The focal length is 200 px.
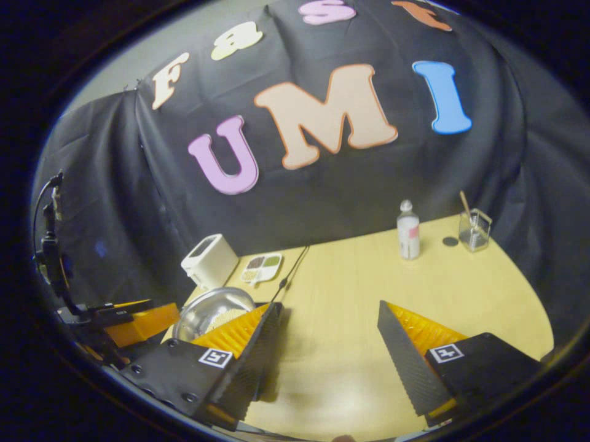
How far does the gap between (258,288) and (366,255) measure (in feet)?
1.290

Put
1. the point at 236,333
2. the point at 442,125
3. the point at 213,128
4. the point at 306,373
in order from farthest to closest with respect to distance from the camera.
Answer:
the point at 213,128
the point at 442,125
the point at 306,373
the point at 236,333

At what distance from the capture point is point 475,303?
255 mm

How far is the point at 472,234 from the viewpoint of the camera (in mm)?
377

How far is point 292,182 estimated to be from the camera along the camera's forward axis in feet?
2.118

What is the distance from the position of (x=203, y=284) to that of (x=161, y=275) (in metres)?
0.361

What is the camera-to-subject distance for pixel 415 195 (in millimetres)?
572

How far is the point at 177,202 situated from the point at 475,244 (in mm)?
1128

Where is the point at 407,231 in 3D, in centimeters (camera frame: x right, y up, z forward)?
(29.1, -2.9, 45.6)

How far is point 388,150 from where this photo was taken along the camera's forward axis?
515 mm

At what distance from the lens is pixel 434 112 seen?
15.73 inches

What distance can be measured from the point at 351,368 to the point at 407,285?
27.4cm

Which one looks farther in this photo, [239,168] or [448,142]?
[239,168]

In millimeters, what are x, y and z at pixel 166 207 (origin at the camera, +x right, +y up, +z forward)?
(-631, 79, 813)

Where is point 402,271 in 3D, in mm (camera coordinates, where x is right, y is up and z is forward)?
(294, -159, 471)

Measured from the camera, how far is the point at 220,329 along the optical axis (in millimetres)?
99

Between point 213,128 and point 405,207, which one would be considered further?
point 213,128

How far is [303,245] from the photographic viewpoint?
786mm

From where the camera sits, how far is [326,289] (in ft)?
1.740

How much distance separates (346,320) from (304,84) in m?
0.745

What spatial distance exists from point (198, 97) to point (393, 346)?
85.1 centimetres

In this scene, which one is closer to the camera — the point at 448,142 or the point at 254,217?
the point at 448,142

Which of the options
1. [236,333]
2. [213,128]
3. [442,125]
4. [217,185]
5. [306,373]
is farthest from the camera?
[217,185]
